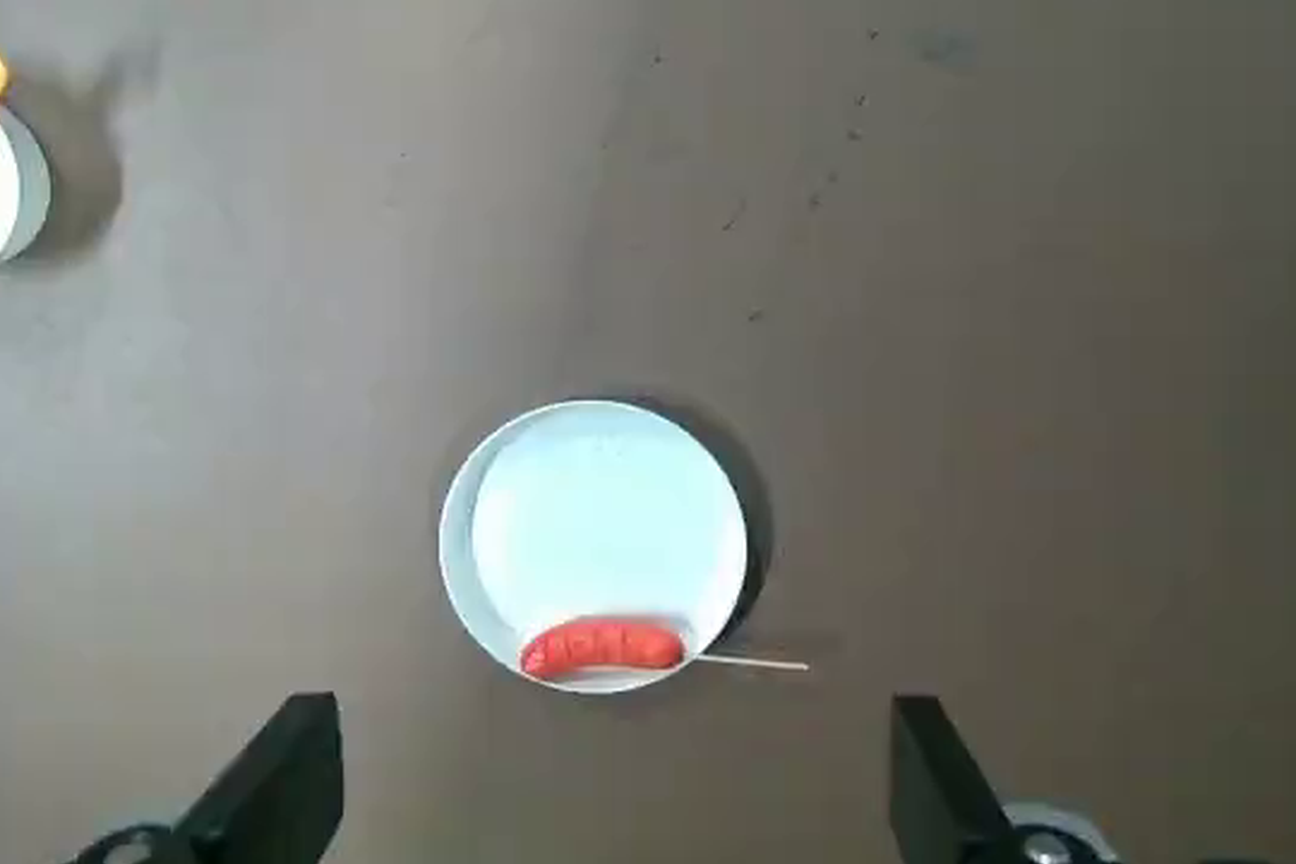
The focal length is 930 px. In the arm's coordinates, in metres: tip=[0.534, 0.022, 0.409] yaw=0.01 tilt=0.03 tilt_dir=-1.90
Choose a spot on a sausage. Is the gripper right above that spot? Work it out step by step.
Sausage: pixel (634, 644)
Where the gripper would land: (668, 370)
Gap right in the picture ≈ -0.022 m
Gap up in the picture ≈ -0.162 m
Picture right, in the arm's axes = (cos(yaw), sin(yaw)) = (cos(0.01), sin(0.01)) = (1.000, 0.010)
Picture up, in the arm's axes = (-sin(yaw), cos(yaw)) = (-0.010, 1.000)
Move = gap right × picture right + gap up × picture up = -0.022 × (1.000, 0.010) + (-0.162) × (-0.010, 1.000) = (-0.020, -0.162) m
Goal = tip + move = (0.534, 0.022) + (-0.020, -0.162) = (0.514, -0.140) m
Length of the move = √((-0.020)² + (-0.162)²) = 0.163 m
Lined up (within 0.02 m)? 0.163 ≥ 0.02, so no
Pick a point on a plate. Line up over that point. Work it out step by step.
Plate: pixel (586, 507)
Where the gripper would land: (668, 370)
Gap right in the picture ≈ -0.051 m
Gap up in the picture ≈ -0.084 m
Picture right, in the arm's axes = (cos(yaw), sin(yaw)) = (cos(0.01), sin(0.01)) = (1.000, 0.010)
Picture up, in the arm's axes = (-sin(yaw), cos(yaw)) = (-0.010, 1.000)
Move = gap right × picture right + gap up × picture up = -0.051 × (1.000, 0.010) + (-0.084) × (-0.010, 1.000) = (-0.050, -0.085) m
Goal = tip + move = (0.534, 0.022) + (-0.050, -0.085) = (0.484, -0.063) m
Length of the move = √((-0.050)² + (-0.085)²) = 0.099 m
Lined up already (within 0.02 m)? 0.099 ≥ 0.02, so no
